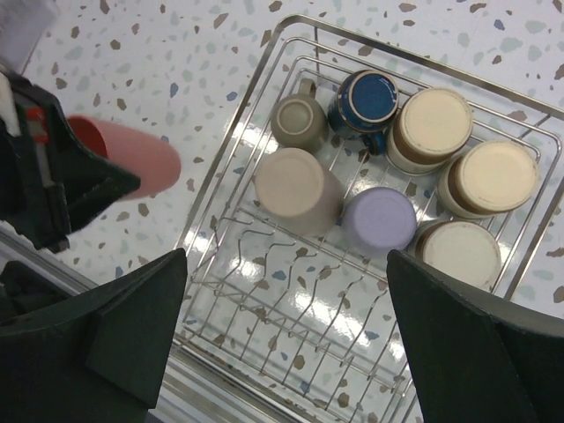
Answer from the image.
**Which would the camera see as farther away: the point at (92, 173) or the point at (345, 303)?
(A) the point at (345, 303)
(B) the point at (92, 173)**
A

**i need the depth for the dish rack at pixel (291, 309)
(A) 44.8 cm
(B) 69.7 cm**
A

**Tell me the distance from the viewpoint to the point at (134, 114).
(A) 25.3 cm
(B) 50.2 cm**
B

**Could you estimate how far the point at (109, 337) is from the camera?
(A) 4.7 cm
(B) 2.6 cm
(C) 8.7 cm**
C

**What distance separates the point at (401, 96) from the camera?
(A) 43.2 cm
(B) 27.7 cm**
A

